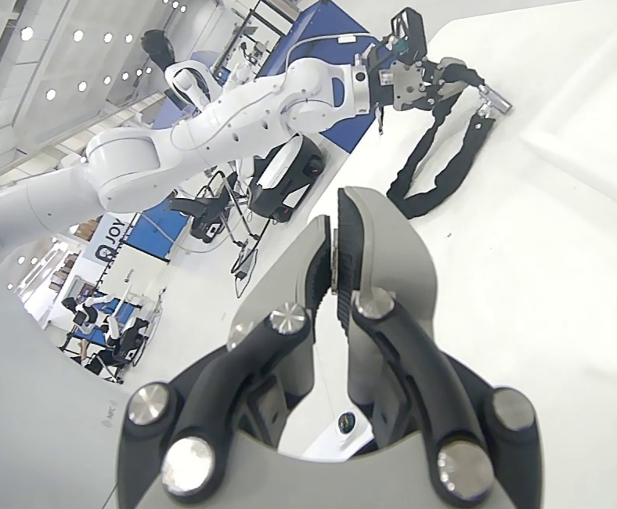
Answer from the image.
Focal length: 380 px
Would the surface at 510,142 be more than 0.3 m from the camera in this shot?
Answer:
Yes
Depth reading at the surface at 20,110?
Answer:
Approx. 5.41 m
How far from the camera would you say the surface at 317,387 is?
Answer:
Approx. 0.55 m
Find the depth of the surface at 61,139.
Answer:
Approx. 5.76 m
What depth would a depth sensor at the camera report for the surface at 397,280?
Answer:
Approx. 0.10 m
